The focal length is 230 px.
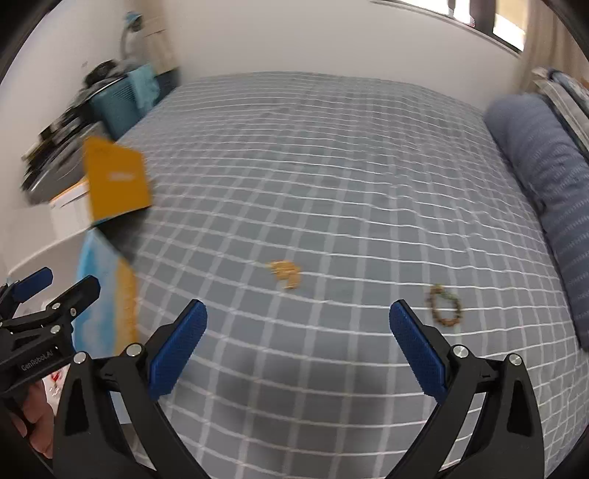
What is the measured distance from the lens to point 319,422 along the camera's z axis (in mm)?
180

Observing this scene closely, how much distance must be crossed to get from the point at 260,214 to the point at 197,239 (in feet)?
0.366

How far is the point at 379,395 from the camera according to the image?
7.64 inches

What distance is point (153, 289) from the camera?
27.4 centimetres

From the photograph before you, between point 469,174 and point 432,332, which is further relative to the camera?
point 469,174

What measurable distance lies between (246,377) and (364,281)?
0.621ft

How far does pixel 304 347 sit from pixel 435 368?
0.192 m

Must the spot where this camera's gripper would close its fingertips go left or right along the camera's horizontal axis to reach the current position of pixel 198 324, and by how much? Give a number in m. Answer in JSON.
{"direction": "left", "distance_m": 0.051}

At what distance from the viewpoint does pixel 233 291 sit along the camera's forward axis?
0.919 feet

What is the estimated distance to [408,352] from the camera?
0.279 feet

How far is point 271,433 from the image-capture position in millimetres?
172

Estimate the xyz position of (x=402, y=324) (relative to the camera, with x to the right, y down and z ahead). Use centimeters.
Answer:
(4.8, 3.9, 9.3)

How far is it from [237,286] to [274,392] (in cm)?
14.3

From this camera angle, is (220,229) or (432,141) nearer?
(220,229)

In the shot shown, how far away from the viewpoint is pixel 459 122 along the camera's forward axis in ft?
1.924

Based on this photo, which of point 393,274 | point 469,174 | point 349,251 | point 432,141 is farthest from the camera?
point 432,141

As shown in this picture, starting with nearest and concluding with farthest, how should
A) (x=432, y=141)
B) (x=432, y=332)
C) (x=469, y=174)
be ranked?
1. (x=432, y=332)
2. (x=469, y=174)
3. (x=432, y=141)

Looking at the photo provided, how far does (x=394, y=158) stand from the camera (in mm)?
482

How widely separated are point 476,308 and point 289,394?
0.279m

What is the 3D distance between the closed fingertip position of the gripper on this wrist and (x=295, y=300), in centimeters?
14.9

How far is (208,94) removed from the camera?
0.759 metres

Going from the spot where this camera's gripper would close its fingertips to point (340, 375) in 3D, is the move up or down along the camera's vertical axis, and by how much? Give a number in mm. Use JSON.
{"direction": "down", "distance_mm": 110}

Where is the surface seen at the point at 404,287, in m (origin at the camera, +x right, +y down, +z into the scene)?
(0.139, 0.064, 0.278)

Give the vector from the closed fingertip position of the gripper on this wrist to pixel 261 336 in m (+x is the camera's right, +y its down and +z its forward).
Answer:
(-0.046, 0.075, 0.112)

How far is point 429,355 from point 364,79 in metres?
0.999

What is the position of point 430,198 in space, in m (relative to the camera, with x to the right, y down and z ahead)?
(0.265, -0.085, 0.401)

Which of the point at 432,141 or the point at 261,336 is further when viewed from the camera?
the point at 432,141
